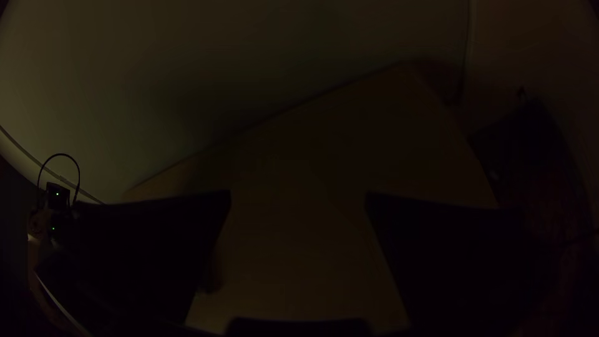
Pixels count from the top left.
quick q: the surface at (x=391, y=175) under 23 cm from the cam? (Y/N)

N

